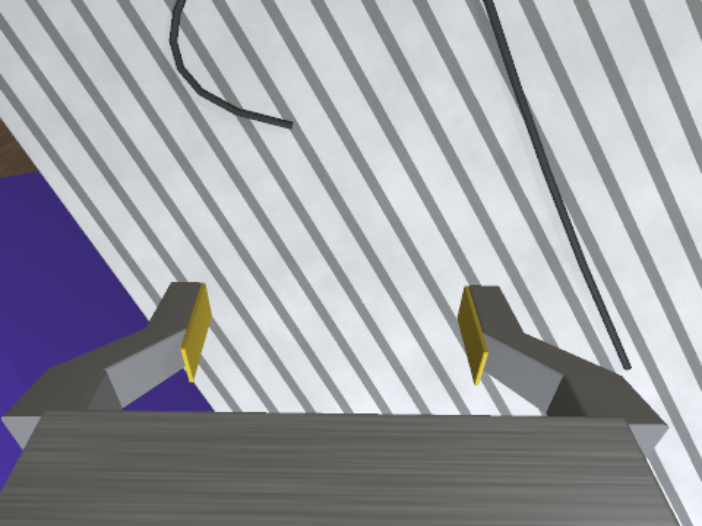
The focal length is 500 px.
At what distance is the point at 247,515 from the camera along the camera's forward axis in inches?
3.04

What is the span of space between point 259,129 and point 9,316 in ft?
1.507

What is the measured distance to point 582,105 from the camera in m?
0.296

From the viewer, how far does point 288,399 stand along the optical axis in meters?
0.367

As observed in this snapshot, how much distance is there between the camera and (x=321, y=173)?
1.038 feet

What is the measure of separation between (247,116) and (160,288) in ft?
0.448

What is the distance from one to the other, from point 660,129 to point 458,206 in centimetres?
12.1

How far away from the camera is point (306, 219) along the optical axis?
12.83 inches

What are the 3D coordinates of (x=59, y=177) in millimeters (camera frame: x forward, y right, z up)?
(327, -196, 58)

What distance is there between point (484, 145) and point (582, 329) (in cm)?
13.9

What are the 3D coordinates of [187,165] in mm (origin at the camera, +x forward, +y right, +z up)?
(320, -106, 63)

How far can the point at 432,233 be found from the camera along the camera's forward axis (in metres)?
0.323

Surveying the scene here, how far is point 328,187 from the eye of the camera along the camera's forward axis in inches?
12.55

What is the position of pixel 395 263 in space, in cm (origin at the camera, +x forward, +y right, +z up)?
(33.1, 2.9, 0.0)

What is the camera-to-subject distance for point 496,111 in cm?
30.0

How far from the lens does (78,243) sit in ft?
2.438
